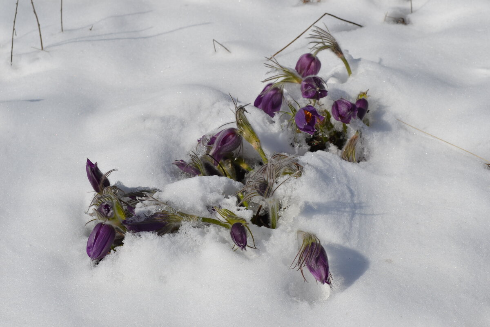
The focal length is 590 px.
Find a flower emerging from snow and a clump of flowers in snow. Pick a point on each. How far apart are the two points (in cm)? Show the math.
Flower emerging from snow: at (154, 222), depth ≈ 50.7 cm
Clump of flowers in snow: at (244, 167), depth ≈ 59.4 cm
Difference in the image plane ≈ 9.1 cm
Depth difference = 59.4 − 50.7 = 8.7 cm
Straight-line distance = √(difference in the image plane² + depth difference²) = √(9.1² + 8.7²) = 12.6 cm
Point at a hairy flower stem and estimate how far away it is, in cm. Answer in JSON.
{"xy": [273, 211], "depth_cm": 51.7}
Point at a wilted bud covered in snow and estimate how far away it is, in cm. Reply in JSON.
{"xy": [312, 258], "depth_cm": 48.0}
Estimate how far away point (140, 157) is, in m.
0.592
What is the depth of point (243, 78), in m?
0.705
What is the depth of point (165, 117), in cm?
63.9
